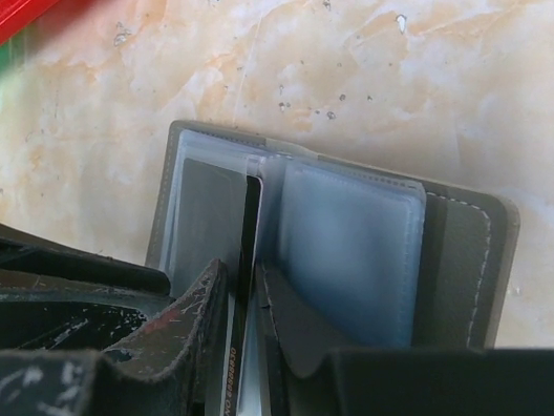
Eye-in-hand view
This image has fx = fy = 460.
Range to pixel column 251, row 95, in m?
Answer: 0.187 m
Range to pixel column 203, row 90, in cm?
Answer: 19.8 cm
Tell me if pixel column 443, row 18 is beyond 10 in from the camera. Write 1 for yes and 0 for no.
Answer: 0
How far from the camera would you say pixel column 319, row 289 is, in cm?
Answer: 13.0 cm
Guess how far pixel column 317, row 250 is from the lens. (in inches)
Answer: 5.1 in
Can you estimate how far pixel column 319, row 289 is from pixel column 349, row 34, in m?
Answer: 0.096 m
